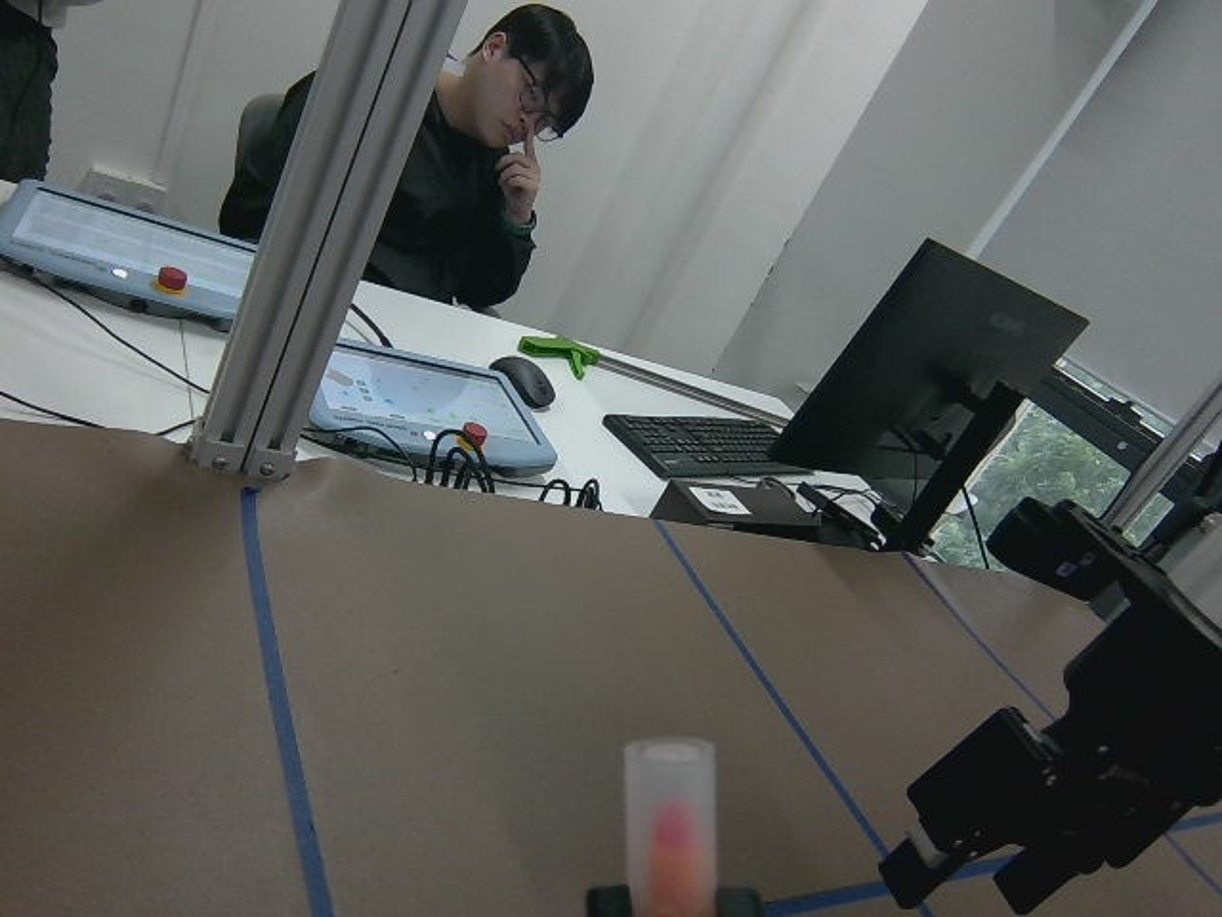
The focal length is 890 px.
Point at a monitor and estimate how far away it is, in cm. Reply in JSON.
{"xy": [930, 381], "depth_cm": 115.5}
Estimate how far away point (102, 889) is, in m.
0.365
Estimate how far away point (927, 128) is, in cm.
236.6
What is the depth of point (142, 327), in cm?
94.5
